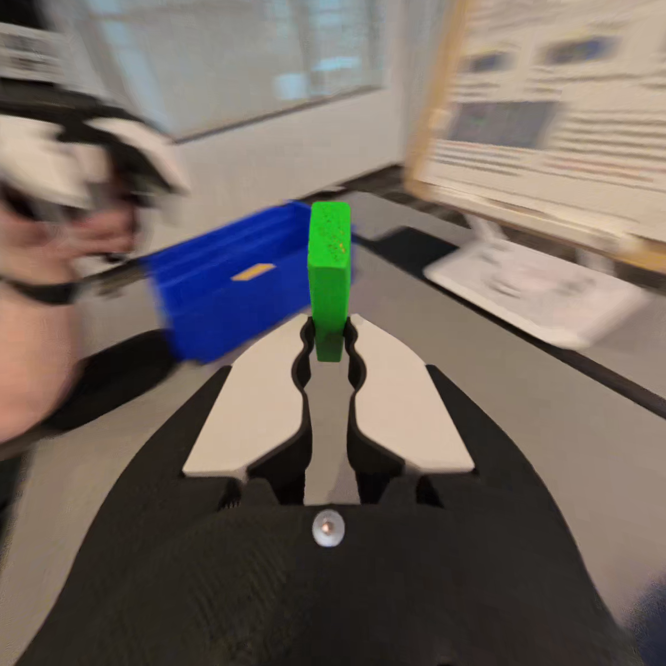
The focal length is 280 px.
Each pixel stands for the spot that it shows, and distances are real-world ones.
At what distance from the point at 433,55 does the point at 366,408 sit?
3.502 meters

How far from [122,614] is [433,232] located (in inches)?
24.45

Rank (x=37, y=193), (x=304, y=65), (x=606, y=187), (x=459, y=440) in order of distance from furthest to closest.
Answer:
1. (x=304, y=65)
2. (x=606, y=187)
3. (x=37, y=193)
4. (x=459, y=440)

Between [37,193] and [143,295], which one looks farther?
[143,295]

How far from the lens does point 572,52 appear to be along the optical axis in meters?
0.235

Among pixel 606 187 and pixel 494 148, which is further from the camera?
pixel 494 148

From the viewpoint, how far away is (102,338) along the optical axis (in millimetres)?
502

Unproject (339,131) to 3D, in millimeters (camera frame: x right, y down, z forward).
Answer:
(64, -2016, 2797)

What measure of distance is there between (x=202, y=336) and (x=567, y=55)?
46.3cm

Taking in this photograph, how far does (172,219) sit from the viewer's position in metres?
2.500

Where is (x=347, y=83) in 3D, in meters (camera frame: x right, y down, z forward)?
(0.140, -2.375, 2.655)

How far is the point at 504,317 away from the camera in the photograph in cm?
36.3

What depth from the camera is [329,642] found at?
0.038 meters

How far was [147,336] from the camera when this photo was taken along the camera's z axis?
449 mm

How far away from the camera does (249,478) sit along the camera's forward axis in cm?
6.3

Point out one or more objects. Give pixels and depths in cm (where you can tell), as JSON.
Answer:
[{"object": "yellow block", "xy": [252, 272]}, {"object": "flat green block", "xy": [330, 274], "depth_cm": 9.2}, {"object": "blue bin", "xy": [223, 288]}]

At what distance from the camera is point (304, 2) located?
221.3 centimetres

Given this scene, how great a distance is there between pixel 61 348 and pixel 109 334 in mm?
187
